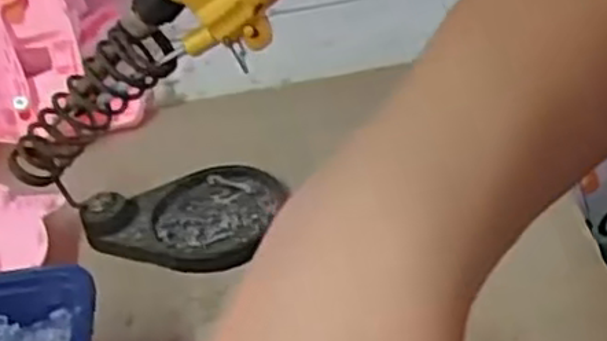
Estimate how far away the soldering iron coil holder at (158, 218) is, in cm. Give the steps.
Opposite edges: (67, 81), (255, 251)
Physical span ≈ 11.6 cm
Span in the image = √((255 − 67)² + (251 − 81)²) = 253 px
Focal length ≈ 860 px
Distance = focal length × physical span / span in the image = 860 × 11.6 / 253 = 39.4 cm
